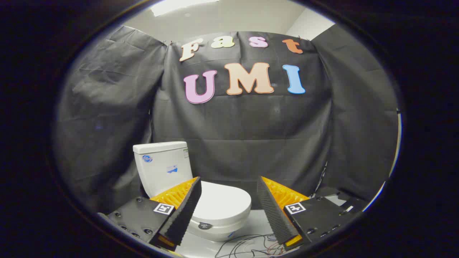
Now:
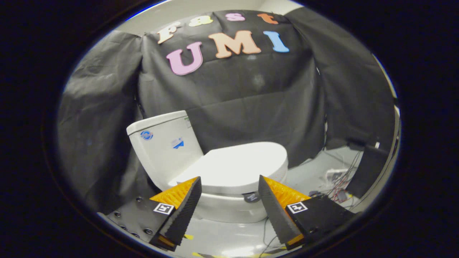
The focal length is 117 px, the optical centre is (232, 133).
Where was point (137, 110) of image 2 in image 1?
[148, 125]
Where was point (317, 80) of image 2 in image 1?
[327, 128]
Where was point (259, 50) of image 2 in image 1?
[271, 90]
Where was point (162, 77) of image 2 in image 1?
[176, 100]
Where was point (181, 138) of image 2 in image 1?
[176, 165]
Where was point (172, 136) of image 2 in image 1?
[168, 162]
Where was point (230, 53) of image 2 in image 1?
[241, 90]
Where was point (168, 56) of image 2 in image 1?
[184, 79]
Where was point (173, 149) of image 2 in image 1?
[167, 173]
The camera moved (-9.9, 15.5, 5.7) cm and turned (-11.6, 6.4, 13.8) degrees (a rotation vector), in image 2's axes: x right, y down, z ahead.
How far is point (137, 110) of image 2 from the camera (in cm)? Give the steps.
Same point in image 1: (148, 125)
Lens distortion: too large to triangulate
Depth ≈ 67.1 cm
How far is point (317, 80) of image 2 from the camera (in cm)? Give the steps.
Same point in image 1: (327, 128)
Lens distortion: too large to triangulate
Depth ≈ 73.7 cm
